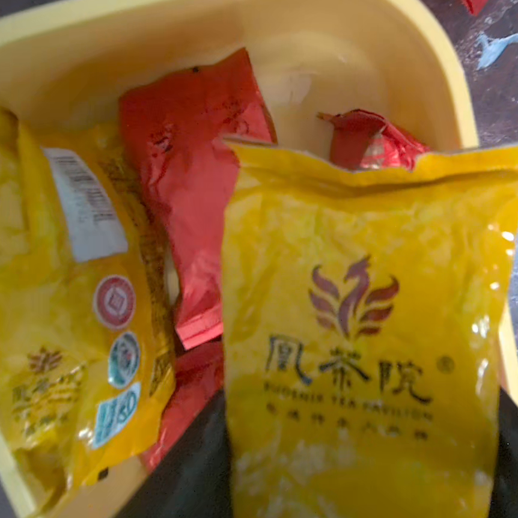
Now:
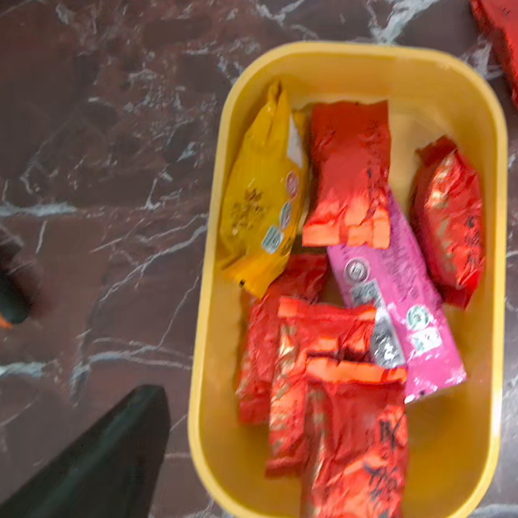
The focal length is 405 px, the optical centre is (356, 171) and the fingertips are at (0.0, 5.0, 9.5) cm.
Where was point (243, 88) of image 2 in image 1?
out of view
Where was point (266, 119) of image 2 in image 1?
[9, 202]
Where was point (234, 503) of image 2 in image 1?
out of view
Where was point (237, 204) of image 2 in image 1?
[19, 389]
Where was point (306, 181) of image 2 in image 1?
[148, 259]
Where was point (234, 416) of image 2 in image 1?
out of view
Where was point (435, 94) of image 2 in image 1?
[322, 19]
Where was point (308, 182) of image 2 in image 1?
[154, 252]
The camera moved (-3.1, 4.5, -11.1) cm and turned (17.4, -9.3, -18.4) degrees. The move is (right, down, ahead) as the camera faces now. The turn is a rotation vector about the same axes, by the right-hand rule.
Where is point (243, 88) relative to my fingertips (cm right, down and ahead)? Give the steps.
Same point in image 1: out of view, so can't triangulate
Depth by eye ≈ 23.5 cm
Right of the camera ≈ -6.6 cm
Down from the camera ≈ -4.6 cm
From the fingertips = (right, down, depth) - fingertips = (-6.6, -4.6, 23.5) - (0.0, 5.0, 9.5) = (-6.6, -9.6, 14.0) cm
Between the fingers? no
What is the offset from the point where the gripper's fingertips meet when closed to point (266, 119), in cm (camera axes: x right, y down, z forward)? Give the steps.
Same point in image 1: (9, 202)
Lens distortion: small
Without the rotation = (9, 202) rotated by (-17.4, 9.3, 18.4) degrees = (90, 224)
Parallax in x = 90 - 266 = -176 px
Pixels from centre = 90 - 356 = -266 px
Depth = (focal length × move right - pixels from centre × move ahead) / parallax = (405 × (-3.1) - (-266) × (-11.1)) / (-176) = (-1255.5 - 2952.6) / (-176) = -4208.1 / (-176) = 23.9 cm
Right of the camera ≈ -5.3 cm
Down from the camera ≈ -2.9 cm
From the fingertips = (right, down, depth) - fingertips = (-5.3, -2.9, 23.9) - (0.0, 5.0, 9.5) = (-5.3, -7.9, 14.4) cm
Between the fingers? no
